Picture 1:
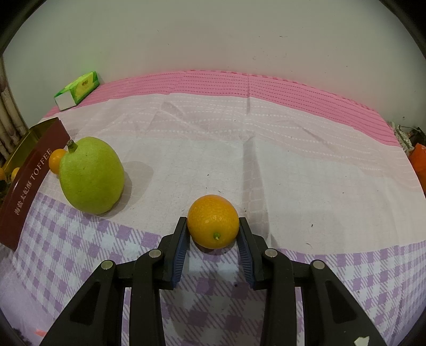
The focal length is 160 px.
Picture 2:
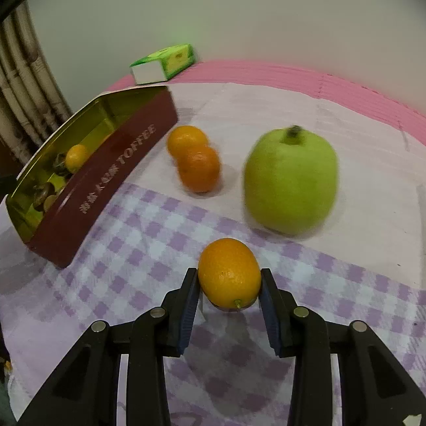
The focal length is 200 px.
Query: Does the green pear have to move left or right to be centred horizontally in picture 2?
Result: left
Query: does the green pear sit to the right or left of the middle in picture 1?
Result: left
